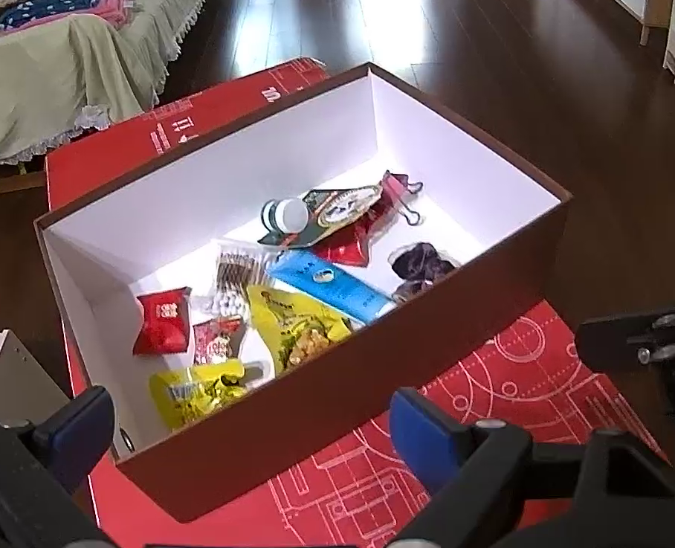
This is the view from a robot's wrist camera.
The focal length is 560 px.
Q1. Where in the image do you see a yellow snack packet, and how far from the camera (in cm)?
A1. (199, 393), 39.6 centimeters

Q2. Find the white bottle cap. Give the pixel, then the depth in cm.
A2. (285, 215), 49.2 centimeters

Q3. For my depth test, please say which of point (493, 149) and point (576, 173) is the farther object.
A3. point (576, 173)

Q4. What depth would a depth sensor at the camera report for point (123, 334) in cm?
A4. 46.9 centimeters

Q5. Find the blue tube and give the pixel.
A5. (329, 289)

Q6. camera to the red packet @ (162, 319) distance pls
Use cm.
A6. 45.6 centimeters

